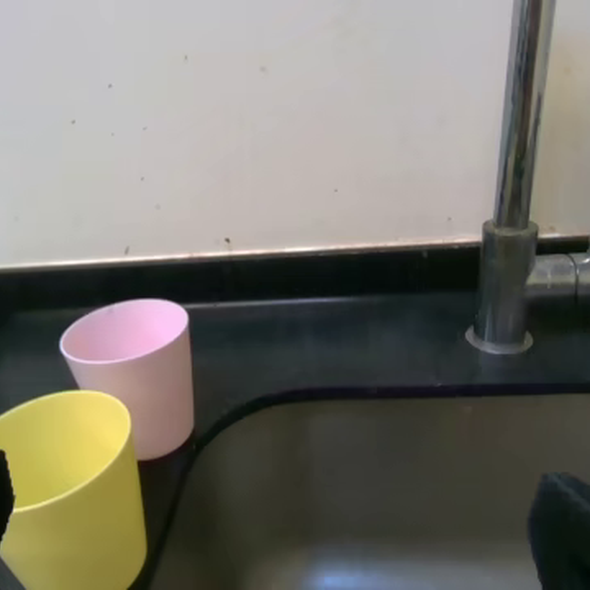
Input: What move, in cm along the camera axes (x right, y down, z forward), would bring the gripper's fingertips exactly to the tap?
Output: 17.5, -5.1, 27.5
